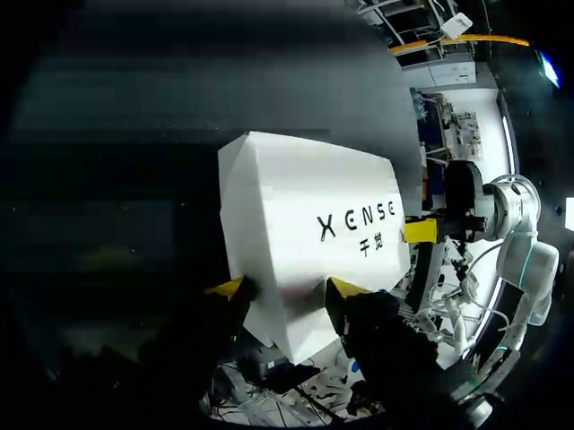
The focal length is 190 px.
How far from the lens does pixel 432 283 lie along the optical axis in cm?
127.0

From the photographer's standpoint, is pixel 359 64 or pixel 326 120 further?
pixel 359 64

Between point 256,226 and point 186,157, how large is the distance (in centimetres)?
6.9

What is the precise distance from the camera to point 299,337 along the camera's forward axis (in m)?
0.09

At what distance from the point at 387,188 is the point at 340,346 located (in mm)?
2380

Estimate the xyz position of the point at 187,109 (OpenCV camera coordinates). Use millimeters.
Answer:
(-69, -69, 103)

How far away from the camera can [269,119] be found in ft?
0.48

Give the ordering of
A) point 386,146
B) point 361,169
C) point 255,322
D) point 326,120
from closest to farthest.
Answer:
1. point 255,322
2. point 361,169
3. point 326,120
4. point 386,146

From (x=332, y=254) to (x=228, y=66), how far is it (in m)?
0.16

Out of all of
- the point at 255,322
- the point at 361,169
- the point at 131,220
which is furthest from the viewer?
the point at 361,169

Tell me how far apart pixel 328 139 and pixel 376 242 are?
11.9 cm

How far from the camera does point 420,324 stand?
48.13 inches

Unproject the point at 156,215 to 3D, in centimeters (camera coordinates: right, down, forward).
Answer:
(-8.3, 0.3, 9.8)

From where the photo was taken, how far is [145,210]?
9.3 cm

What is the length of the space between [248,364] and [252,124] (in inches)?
43.05

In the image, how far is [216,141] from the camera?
12.0 cm

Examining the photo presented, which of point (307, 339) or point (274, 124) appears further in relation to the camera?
point (274, 124)

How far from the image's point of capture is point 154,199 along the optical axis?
3.80 inches

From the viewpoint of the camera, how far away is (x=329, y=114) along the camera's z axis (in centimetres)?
19.4

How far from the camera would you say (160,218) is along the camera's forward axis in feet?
0.33

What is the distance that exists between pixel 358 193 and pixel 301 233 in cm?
6.4

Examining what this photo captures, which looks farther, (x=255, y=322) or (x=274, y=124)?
(x=274, y=124)

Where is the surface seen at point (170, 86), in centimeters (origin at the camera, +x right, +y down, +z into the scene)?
(-8.2, -8.7, 9.2)
